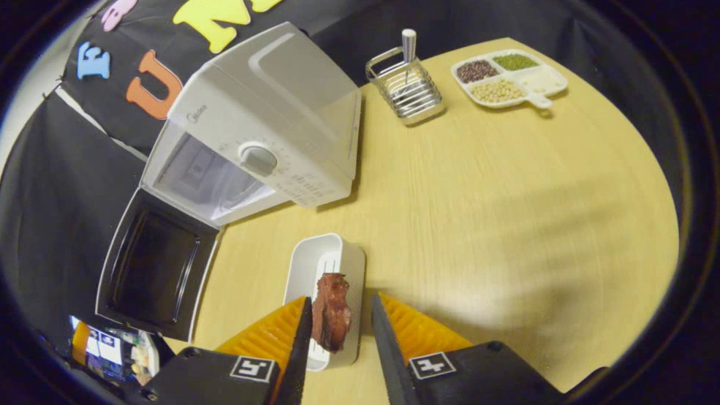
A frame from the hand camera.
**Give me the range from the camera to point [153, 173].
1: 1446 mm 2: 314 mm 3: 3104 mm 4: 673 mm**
2

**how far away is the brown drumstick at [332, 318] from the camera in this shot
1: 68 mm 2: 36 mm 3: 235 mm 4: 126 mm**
4

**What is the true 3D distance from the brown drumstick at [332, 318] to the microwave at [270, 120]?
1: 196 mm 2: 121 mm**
1

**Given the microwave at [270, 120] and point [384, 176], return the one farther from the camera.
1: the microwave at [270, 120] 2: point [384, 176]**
2

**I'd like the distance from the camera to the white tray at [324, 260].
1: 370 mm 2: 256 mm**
2

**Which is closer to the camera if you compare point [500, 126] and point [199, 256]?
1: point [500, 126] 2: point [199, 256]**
1

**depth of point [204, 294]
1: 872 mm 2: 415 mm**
2

